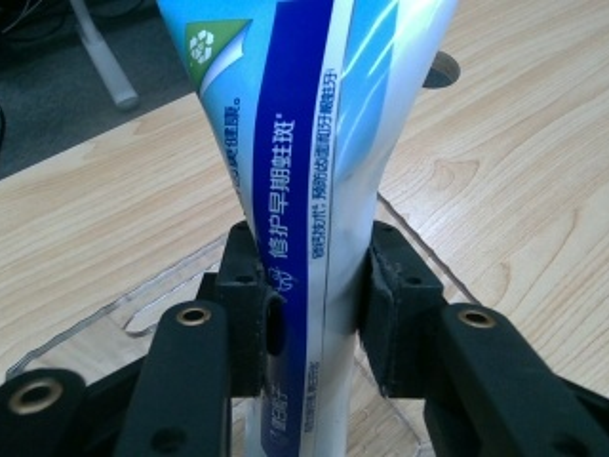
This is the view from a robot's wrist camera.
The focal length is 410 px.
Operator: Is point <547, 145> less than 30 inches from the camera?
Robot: Yes
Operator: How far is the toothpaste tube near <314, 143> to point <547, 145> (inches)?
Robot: 10.9 inches
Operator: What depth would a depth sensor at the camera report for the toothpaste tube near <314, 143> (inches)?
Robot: 3.0 inches
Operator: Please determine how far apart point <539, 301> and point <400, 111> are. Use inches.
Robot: 7.9 inches
